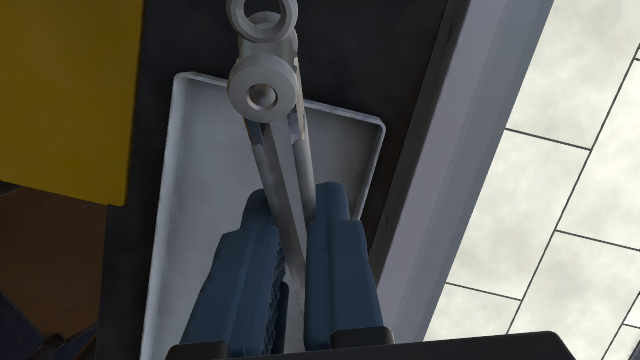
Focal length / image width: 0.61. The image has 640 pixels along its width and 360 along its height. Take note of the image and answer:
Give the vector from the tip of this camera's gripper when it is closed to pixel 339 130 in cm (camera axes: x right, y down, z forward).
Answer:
(2.7, -6.4, 24.5)

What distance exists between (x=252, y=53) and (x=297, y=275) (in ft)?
0.298

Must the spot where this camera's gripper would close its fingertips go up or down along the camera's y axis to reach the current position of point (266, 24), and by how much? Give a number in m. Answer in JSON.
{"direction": "up", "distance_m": 0.054}

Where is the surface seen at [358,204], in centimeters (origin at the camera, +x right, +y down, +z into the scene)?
(4.0, 2.5, 40.4)

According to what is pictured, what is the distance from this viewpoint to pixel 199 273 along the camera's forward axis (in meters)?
0.453

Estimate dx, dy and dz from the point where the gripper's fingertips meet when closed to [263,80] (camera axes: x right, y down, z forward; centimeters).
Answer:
(-0.5, -3.6, -6.7)

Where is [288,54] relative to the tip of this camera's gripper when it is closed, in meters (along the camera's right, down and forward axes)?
(0.000, -0.045, -0.057)

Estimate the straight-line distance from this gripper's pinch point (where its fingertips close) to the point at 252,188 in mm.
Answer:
275

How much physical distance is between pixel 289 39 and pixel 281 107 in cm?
2.3

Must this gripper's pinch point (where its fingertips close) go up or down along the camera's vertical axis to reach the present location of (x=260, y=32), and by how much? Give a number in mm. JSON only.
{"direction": "up", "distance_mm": 49}

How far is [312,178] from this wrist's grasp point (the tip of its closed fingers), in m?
0.033

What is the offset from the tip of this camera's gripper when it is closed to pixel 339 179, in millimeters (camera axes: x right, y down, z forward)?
(28, -15, 260)

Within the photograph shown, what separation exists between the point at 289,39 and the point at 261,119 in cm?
2.5

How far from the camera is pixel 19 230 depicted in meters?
1.319

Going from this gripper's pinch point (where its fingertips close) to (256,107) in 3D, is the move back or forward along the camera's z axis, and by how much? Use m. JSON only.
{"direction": "back", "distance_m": 0.062}

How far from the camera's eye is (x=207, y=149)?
40.9 cm

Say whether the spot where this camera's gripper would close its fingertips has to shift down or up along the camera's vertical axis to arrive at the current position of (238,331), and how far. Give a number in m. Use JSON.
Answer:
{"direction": "down", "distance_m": 0.018}

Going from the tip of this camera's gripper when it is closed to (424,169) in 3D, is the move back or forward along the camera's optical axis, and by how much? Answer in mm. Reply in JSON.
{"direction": "forward", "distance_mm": 231}

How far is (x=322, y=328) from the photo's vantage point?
0.268ft

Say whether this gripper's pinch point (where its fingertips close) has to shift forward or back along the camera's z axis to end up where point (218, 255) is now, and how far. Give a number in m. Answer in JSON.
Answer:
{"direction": "back", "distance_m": 0.043}
